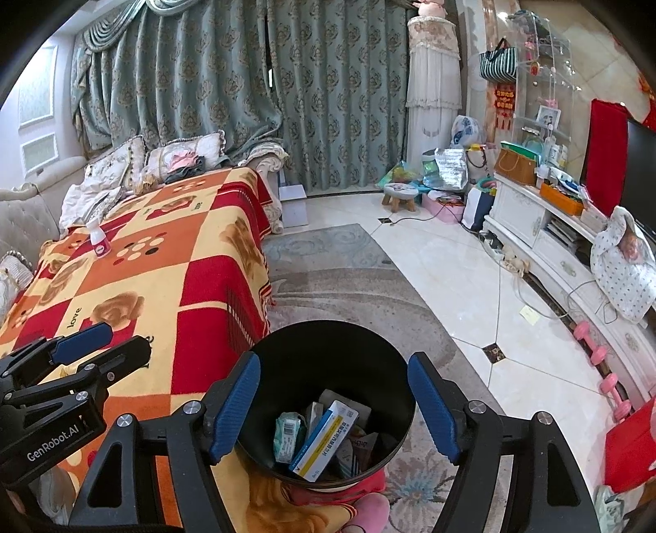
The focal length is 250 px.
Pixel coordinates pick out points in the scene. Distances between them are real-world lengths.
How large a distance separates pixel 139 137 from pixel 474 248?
8.430 ft

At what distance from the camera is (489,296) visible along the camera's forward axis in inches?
40.64

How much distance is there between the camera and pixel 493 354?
2.591 ft

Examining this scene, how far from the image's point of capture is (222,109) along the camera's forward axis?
1.359 m

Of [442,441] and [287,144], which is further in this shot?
[287,144]

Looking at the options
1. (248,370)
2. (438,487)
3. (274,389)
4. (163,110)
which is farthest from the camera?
(163,110)

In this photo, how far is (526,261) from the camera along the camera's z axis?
1.111 meters

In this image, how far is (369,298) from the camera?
1.030 metres

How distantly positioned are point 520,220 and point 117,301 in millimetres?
1712

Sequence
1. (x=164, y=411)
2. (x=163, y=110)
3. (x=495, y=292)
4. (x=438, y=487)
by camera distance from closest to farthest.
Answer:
1. (x=164, y=411)
2. (x=438, y=487)
3. (x=495, y=292)
4. (x=163, y=110)

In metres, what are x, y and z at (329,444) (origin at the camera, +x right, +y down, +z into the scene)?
(-0.001, 0.207, 0.299)

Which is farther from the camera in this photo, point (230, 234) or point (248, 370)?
point (230, 234)

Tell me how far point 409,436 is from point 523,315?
809 mm

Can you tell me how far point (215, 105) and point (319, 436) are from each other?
200.2 cm

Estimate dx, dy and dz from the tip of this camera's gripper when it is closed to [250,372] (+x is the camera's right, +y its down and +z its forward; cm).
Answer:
(-3.4, -0.3, -3.1)

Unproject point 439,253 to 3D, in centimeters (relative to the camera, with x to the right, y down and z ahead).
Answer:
(60.5, -20.8, 129.8)

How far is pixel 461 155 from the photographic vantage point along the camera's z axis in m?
1.481

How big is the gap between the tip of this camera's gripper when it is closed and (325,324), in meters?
0.185

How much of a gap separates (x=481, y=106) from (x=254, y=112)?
1811 millimetres

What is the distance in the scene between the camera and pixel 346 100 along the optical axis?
164.4cm

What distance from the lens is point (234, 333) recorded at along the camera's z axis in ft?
1.060

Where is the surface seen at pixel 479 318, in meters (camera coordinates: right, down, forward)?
(0.629, 0.114, 0.929)

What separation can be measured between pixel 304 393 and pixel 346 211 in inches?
61.19

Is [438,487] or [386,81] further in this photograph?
[386,81]

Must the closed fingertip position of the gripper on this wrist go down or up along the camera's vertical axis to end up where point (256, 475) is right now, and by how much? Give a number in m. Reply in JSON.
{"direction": "down", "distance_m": 0.151}

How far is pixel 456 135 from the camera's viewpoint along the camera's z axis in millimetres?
1532

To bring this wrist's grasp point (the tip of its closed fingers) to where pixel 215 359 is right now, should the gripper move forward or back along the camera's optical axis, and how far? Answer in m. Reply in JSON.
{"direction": "forward", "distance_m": 0.130}
